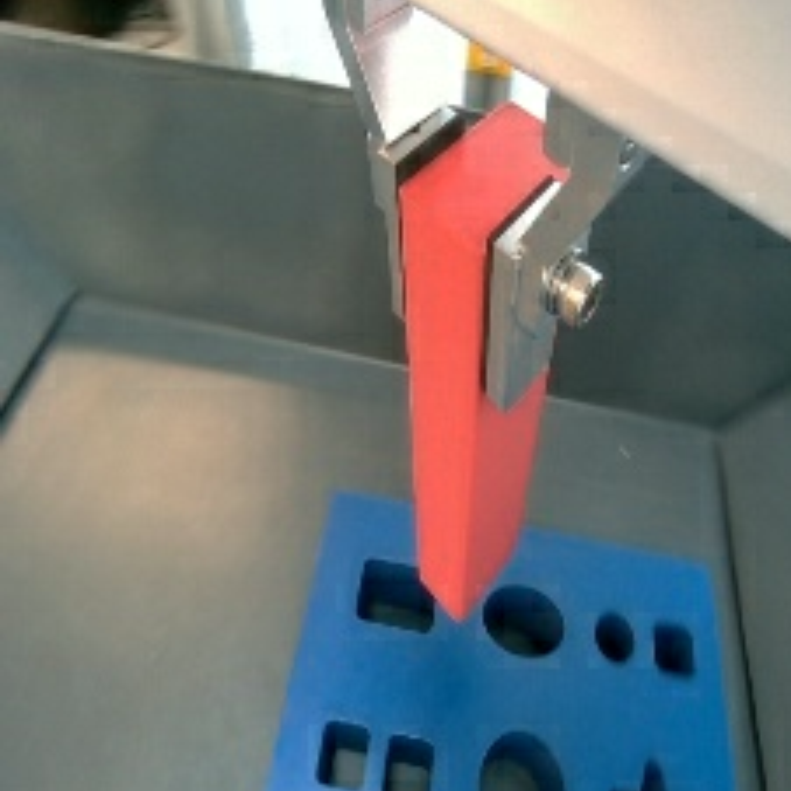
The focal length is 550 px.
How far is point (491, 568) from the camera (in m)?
0.220
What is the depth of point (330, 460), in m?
0.401
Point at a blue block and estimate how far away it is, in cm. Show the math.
Location: (386, 694)
Endpoints: (288, 694), (722, 694)
Span in the image = 722 - 288 = 434 px
Actual span ~ 23.0 cm
Distance = focal length * actual span / span in the image = 550 * 23.0 / 434 = 29.1 cm
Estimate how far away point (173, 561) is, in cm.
35.9
